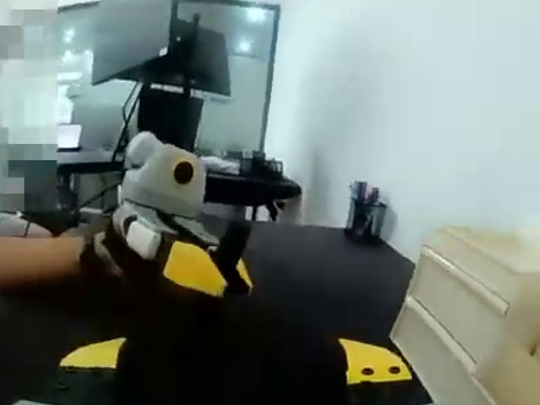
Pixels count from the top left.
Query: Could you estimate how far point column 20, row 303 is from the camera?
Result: Around 8.6 in.
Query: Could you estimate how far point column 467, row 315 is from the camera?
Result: Around 7.3 in.
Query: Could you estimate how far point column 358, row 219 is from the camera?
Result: Around 25.6 in.
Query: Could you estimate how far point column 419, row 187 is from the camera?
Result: Around 22.1 in.
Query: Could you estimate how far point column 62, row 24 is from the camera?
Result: Around 74.7 in.
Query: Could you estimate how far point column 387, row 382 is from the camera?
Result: Around 2.8 in.
